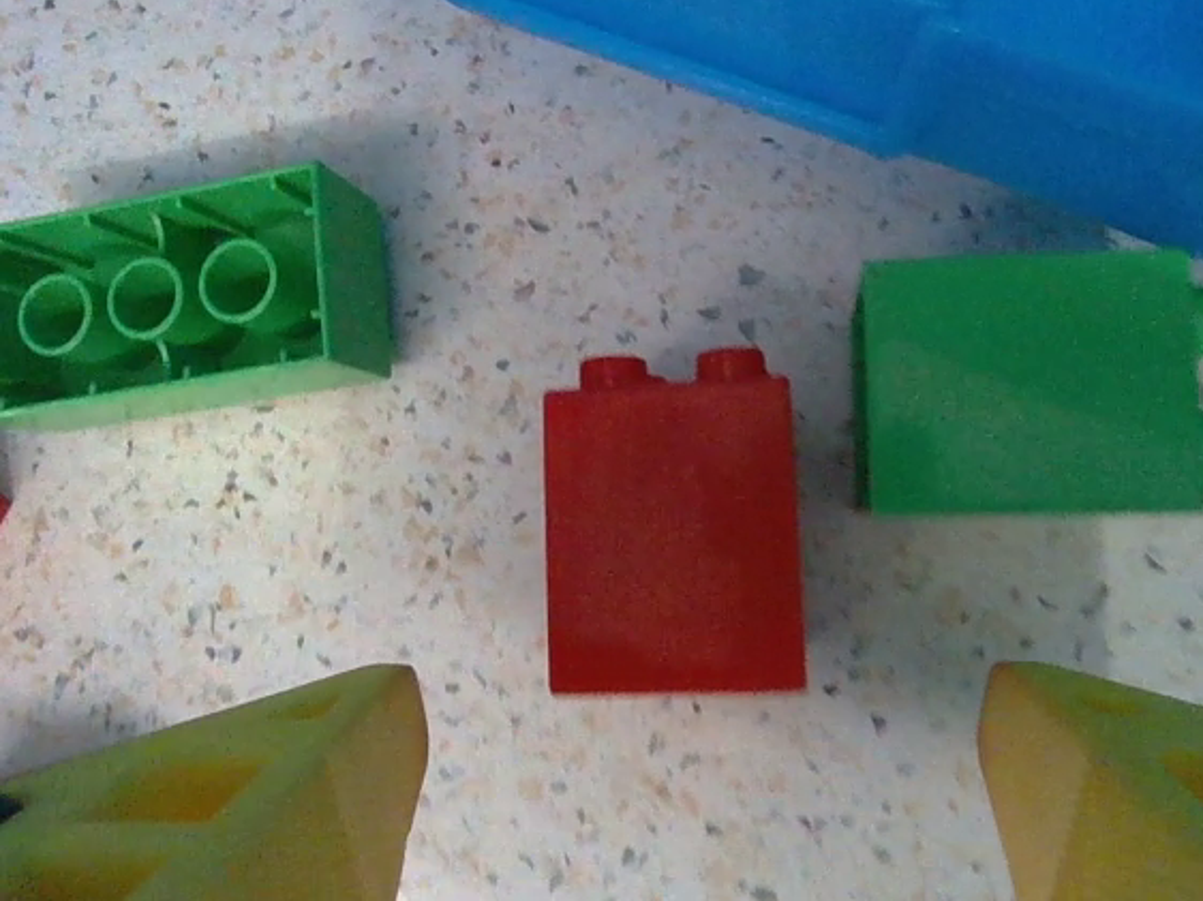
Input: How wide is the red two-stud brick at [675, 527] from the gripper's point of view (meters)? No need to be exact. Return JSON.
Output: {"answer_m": 0.03}
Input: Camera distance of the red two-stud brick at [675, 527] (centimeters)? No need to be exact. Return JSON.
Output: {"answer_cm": 10}
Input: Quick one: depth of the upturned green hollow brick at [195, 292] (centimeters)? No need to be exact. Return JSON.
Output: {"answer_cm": 13}
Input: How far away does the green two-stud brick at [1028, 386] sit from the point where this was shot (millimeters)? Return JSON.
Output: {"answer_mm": 100}
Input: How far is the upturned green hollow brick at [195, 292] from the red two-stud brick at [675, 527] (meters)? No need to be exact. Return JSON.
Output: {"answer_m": 0.09}
